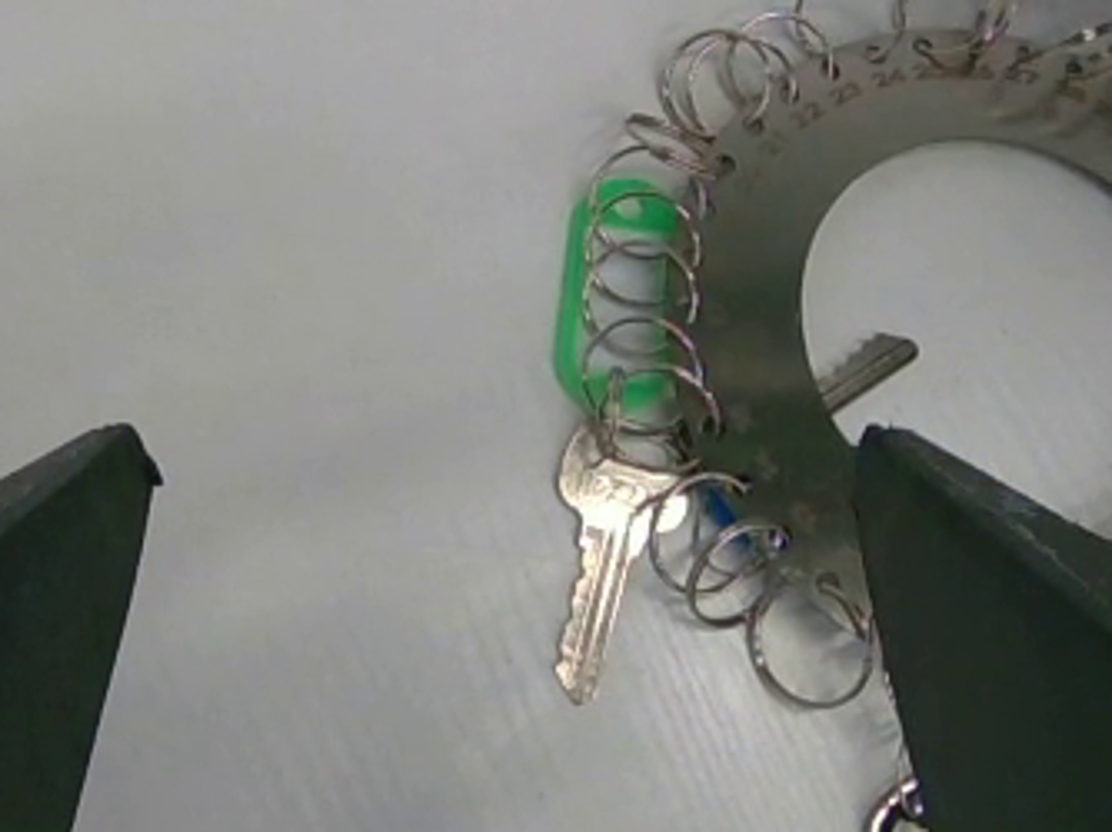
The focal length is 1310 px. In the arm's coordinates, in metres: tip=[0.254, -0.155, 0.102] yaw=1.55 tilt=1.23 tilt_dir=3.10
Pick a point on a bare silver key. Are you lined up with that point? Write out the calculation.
Bare silver key: pixel (610, 494)
Where the gripper would land, going straight down: (472, 571)
Error right in the picture ≈ 0.025 m
Error up in the picture ≈ 0.014 m
Picture right, in the arm's axes = (cos(yaw), sin(yaw)) = (cos(1.55), sin(1.55)) = (0.021, 1.000)
Picture up, in the arm's axes = (-sin(yaw), cos(yaw)) = (-1.000, 0.021)
Move = error right × picture right + error up × picture up = 0.025 × (0.021, 1.000) + 0.014 × (-1.000, 0.021) = (-0.013, 0.025) m
Goal = tip + move = (0.254, -0.155) + (-0.013, 0.025) = (0.241, -0.130) m
Distance to move = √((-0.013)² + 0.025²) = 0.028 m
Lined up (within 0.02 m)? 0.028 ≥ 0.02, so no
